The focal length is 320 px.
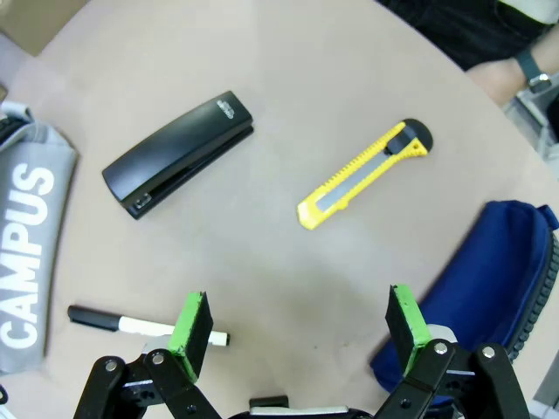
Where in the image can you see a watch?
(528,65)

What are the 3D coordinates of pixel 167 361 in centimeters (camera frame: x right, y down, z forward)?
(-3.6, 4.6, 8.7)

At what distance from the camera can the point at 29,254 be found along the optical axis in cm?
19.3

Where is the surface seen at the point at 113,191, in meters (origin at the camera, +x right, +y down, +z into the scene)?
(-0.110, -0.015, 0.184)

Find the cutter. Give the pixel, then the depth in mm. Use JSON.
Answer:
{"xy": [366, 173], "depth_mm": 257}

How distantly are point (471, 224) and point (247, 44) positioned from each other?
27.1 cm

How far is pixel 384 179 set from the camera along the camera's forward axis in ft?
0.86

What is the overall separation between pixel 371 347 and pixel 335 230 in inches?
4.17

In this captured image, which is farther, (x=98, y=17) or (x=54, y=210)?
(x=98, y=17)

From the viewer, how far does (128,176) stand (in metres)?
0.19

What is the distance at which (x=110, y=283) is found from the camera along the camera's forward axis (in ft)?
0.74

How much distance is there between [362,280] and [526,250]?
0.15m

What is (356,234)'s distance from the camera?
25.5 cm

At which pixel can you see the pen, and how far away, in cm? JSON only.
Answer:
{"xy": [144, 326], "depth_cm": 22.2}

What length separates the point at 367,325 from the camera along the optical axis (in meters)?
0.25

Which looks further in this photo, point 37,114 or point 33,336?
point 37,114

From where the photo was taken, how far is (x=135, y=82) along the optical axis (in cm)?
24.5

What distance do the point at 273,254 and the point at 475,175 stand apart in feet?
0.70

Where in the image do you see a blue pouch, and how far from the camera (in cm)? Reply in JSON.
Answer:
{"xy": [489, 289], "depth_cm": 23.3}

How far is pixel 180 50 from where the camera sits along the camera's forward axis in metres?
0.25

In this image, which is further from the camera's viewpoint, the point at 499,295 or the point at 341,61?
the point at 341,61

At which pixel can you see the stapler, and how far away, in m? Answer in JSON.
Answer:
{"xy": [179, 154], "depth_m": 0.199}
